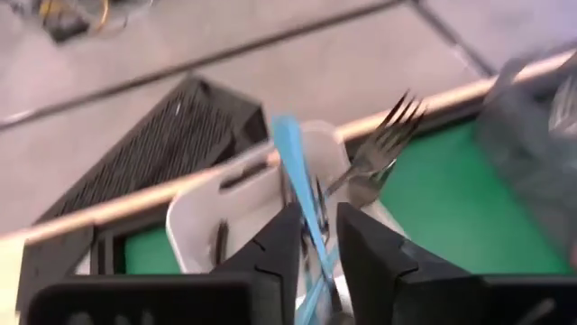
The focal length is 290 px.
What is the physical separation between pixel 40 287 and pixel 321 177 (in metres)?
0.25

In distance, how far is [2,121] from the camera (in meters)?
1.57

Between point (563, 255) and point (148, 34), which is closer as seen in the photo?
point (563, 255)

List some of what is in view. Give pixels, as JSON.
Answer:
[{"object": "light blue fork", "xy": [296, 171]}]

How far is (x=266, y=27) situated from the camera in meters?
1.77

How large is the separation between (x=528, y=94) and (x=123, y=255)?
0.43 metres

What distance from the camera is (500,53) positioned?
1497 millimetres

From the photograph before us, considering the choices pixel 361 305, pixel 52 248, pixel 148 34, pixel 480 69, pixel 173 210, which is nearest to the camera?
pixel 361 305

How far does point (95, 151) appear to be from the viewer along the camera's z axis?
142.1 cm

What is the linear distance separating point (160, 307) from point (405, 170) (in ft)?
0.96

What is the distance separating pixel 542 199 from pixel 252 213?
246 mm

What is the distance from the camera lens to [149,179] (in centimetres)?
63.1

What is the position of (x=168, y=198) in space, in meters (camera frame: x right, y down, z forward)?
(-0.120, 0.032, 0.282)

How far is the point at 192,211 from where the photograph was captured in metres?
0.23

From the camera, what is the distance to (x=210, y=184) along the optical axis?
0.22 meters

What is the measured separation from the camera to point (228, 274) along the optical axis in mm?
36

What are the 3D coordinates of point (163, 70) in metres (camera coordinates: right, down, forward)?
(-0.729, -0.538, 1.657)
